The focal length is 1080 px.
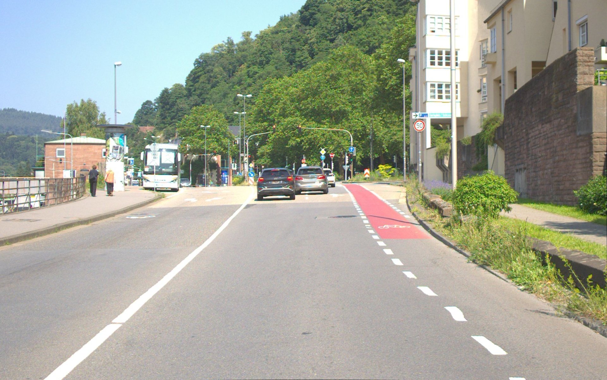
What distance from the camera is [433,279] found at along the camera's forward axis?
15.2 m

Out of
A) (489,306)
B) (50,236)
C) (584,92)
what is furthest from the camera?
(584,92)

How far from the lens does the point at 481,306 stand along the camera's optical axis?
1255cm

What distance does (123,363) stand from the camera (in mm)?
8576

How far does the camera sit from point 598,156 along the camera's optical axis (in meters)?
27.9

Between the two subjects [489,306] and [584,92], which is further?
[584,92]

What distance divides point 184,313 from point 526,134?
3002 cm

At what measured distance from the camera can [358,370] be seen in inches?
331

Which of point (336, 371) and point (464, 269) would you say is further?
point (464, 269)

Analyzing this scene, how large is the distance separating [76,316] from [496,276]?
22.4 feet

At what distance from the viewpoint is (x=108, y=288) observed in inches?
552

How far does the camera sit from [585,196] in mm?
25956

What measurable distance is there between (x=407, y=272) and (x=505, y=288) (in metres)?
2.25

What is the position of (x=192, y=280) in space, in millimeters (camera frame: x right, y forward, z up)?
(-1520, 15094, -1303)

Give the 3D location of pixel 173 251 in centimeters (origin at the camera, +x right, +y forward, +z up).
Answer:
(-237, 2007, -119)

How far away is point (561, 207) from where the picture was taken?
94.7 ft

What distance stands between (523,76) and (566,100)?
952 inches

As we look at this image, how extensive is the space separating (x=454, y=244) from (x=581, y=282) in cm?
1005

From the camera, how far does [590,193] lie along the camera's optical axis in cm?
2598

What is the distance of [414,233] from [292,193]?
25049mm

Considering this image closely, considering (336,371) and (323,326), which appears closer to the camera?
(336,371)

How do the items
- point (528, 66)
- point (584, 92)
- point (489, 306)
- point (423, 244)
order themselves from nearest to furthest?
point (489, 306)
point (423, 244)
point (584, 92)
point (528, 66)

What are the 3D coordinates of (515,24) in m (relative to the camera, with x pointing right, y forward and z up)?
(10.99, 55.50, 8.21)
